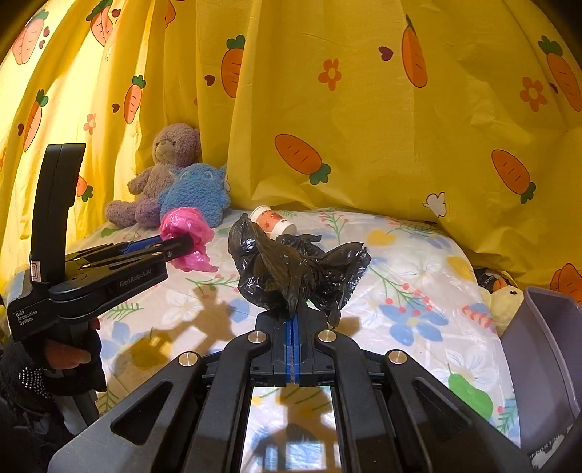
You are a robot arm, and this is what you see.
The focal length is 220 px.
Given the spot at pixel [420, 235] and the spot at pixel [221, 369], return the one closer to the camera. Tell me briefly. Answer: Closer: the spot at pixel [221, 369]
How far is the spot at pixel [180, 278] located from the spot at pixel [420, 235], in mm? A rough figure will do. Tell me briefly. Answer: I'd say 486 mm.
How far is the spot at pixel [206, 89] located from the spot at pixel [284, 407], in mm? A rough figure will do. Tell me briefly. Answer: Looks like 665 mm.
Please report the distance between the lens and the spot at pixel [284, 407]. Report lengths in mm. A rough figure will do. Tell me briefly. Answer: The spot at pixel [284, 407] sits about 175 mm away.
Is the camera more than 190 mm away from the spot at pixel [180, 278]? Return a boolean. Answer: true
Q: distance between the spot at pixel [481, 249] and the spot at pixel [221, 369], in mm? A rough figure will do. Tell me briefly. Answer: Looks like 625 mm.
